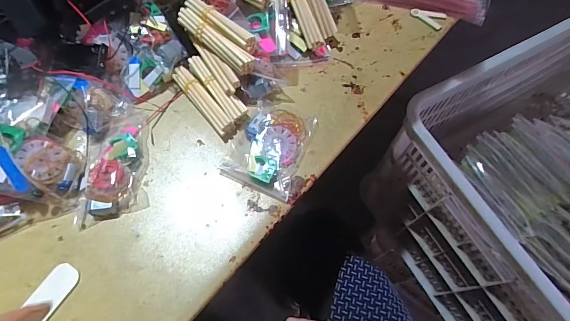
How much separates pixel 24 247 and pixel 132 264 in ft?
0.360

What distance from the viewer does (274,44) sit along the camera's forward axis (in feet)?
1.341

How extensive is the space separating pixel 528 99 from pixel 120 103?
0.988 metres

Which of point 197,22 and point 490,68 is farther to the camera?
point 490,68

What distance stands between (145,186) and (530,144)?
650mm

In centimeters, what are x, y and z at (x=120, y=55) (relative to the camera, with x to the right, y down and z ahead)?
(-19.0, -12.2, 40.6)

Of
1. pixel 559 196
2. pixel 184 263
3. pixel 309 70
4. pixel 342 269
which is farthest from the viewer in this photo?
pixel 559 196

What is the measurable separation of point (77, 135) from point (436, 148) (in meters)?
0.456

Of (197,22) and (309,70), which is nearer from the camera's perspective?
(197,22)

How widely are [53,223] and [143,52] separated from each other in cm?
20.6

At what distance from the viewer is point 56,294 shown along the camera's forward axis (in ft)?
1.070

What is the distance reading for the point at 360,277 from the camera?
0.530m

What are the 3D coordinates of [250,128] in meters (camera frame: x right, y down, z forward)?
(-0.038, -0.034, 0.388)

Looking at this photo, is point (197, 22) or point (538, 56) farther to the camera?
point (538, 56)

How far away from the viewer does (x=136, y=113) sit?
1.331ft

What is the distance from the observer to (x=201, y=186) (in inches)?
14.81

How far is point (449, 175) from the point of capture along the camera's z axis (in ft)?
1.619

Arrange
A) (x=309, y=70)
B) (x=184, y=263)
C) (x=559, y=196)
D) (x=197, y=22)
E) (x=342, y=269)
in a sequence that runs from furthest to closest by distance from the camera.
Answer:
(x=559, y=196) > (x=342, y=269) > (x=309, y=70) > (x=197, y=22) > (x=184, y=263)

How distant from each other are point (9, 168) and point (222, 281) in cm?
22.6

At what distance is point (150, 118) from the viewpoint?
0.405m

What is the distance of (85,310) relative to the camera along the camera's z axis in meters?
0.323

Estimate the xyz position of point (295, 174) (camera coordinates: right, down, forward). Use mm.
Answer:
(11, 15, 382)

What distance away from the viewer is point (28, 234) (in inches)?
13.71
